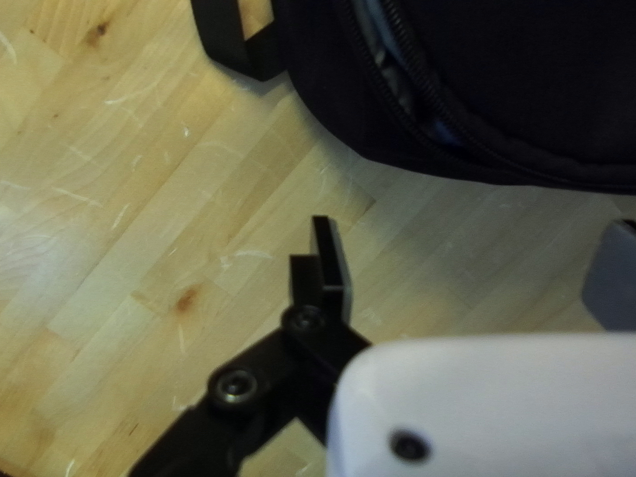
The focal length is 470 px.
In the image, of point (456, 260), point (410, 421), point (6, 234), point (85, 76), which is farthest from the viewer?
point (456, 260)

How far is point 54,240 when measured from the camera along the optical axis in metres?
0.283

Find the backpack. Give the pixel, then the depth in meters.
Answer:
(586, 88), 0.173 meters

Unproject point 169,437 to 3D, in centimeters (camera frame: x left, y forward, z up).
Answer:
(2.8, 8.6, -3.8)

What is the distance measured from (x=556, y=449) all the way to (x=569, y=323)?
0.338 m

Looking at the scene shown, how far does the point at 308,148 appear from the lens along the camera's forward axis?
29.0 centimetres

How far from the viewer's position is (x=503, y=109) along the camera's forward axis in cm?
17.2

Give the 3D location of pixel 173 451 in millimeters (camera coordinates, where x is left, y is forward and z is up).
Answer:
(26, 84, -39)

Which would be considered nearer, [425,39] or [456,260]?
[425,39]

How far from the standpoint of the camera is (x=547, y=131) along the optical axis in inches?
6.92

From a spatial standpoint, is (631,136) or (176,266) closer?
(631,136)

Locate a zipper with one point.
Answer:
[413,75]

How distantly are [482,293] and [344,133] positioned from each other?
16.6cm

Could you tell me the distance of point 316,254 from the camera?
124 mm

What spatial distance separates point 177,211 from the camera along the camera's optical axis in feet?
0.951

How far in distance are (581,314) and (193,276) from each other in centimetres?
28.6

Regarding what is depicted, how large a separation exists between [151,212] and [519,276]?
25.8 centimetres

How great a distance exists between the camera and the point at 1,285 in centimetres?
28.7

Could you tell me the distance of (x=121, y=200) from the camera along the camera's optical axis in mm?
282
